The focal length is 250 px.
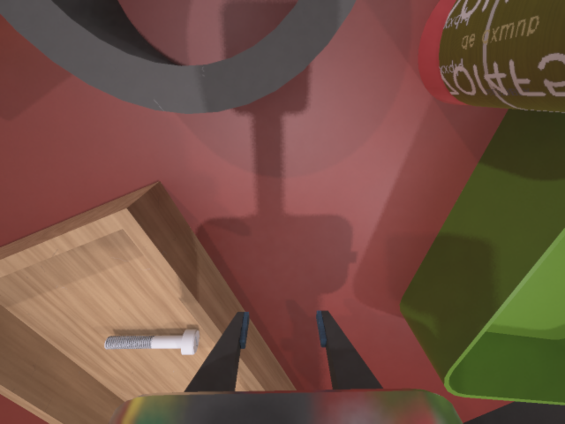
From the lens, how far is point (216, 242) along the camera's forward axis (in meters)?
0.144

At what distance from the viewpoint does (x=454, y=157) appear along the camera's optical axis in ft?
0.421

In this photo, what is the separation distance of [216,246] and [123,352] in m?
0.117

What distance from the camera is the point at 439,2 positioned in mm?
99

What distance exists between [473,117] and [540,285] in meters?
0.136

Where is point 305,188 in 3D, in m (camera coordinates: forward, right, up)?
(0.132, 0.013, 0.013)

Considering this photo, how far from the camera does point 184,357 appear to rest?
0.184 meters

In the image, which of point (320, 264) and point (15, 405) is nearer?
point (320, 264)

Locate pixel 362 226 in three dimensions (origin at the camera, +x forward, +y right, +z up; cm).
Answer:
(14.4, 4.7, -0.9)

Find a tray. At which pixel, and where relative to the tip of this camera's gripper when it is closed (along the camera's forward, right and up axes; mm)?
[115,300], offset (42, -107, -9)

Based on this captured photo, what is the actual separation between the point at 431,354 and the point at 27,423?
33.8 centimetres

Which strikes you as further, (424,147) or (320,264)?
(320,264)

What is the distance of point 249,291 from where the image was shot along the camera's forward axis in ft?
0.533

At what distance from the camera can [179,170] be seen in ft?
0.408

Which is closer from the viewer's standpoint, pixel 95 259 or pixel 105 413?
pixel 95 259

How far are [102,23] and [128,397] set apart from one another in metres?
0.256

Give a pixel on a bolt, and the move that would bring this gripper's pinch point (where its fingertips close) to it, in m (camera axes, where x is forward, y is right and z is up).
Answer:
[156,342], offset (0.046, -0.082, -0.037)

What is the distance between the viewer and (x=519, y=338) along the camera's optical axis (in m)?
0.188

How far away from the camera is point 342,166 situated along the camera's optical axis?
128 millimetres
